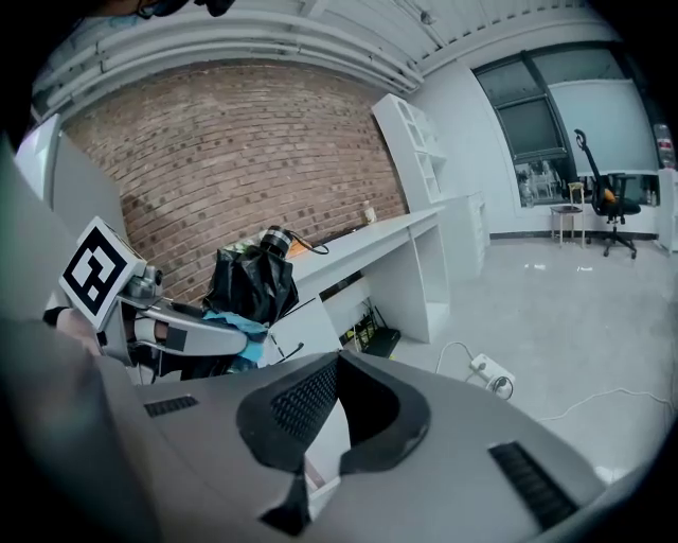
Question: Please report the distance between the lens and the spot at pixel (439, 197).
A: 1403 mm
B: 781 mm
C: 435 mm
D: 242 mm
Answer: A

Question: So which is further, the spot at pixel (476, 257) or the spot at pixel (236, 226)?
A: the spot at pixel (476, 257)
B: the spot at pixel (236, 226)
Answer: A

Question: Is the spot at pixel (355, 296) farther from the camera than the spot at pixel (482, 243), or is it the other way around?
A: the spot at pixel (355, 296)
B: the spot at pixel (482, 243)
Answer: B

